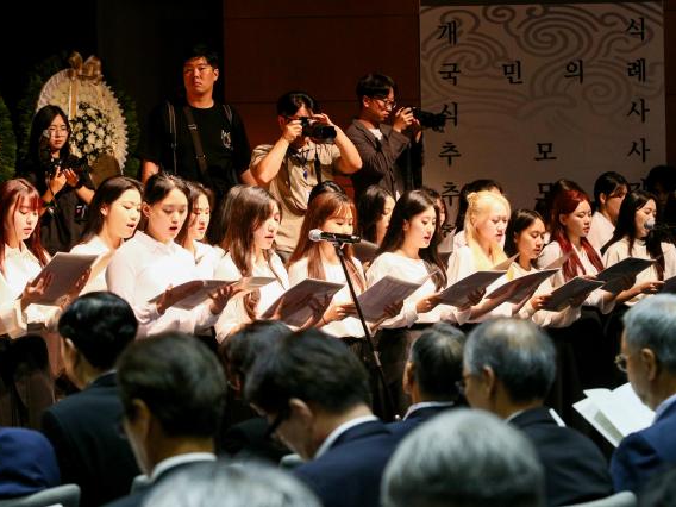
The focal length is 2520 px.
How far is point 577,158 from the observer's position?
56.8 feet

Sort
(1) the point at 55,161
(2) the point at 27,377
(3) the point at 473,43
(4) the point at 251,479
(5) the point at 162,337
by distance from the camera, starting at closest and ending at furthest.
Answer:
(4) the point at 251,479 → (5) the point at 162,337 → (2) the point at 27,377 → (1) the point at 55,161 → (3) the point at 473,43

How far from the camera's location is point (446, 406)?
6483 millimetres

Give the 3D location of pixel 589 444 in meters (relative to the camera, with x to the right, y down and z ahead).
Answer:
(0.55, 0.42, 5.52)

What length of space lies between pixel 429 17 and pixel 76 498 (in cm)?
1238

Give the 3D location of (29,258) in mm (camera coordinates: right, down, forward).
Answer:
(-1268, 22, 10352)

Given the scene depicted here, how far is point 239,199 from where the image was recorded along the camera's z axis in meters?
10.7

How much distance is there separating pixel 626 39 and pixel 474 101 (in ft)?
3.80

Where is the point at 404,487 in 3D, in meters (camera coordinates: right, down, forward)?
(0.08, 0.29, 3.07)

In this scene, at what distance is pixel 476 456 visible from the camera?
3030mm

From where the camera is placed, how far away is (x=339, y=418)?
16.3ft

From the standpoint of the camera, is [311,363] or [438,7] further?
[438,7]

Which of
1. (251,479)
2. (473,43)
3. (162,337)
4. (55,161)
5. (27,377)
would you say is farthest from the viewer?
(473,43)

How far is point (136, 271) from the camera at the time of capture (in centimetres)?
995

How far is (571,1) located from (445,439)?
14.7 meters

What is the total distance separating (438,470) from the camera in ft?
9.94

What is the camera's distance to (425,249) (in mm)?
11934

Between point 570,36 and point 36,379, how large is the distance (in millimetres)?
8201

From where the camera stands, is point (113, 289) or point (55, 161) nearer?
point (113, 289)

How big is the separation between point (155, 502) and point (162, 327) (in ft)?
22.9

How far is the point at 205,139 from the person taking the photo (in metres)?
13.1

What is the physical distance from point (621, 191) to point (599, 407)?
8021 millimetres

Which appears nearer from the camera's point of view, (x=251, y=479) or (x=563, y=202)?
(x=251, y=479)
